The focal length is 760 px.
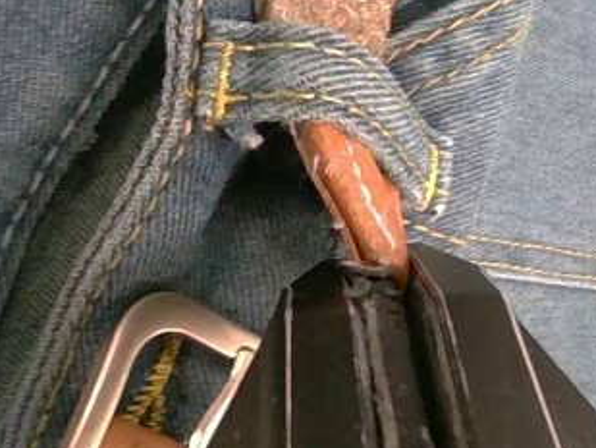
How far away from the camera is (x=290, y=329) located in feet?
0.232

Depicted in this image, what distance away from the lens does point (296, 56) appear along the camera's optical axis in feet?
0.273

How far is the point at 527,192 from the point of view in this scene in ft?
0.464

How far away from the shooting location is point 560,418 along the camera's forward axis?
0.063m

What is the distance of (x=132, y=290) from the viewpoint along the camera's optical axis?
95 millimetres

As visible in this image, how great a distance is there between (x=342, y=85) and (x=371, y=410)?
36 mm

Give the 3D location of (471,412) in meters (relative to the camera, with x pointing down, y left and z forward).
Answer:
(0.015, -0.014, 0.062)

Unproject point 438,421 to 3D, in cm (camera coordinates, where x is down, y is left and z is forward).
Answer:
(1.7, -1.2, 6.4)

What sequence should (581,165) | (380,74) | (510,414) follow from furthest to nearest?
(581,165) > (380,74) > (510,414)

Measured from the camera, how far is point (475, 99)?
0.381ft

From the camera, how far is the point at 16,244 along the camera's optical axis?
0.099 m

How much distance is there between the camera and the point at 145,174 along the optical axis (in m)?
0.089

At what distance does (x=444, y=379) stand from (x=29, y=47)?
65 millimetres

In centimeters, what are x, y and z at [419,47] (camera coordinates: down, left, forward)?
(-2.6, -1.8, 11.1)

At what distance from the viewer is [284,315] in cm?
7.3

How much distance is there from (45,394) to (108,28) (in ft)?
0.154

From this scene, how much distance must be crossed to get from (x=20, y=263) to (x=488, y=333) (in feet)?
0.203

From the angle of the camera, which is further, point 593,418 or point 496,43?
point 496,43

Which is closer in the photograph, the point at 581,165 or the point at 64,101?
the point at 64,101

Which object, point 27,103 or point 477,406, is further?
point 27,103

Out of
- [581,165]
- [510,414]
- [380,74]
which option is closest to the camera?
[510,414]

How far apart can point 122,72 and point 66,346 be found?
0.036m

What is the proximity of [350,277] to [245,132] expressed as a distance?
2.2 cm
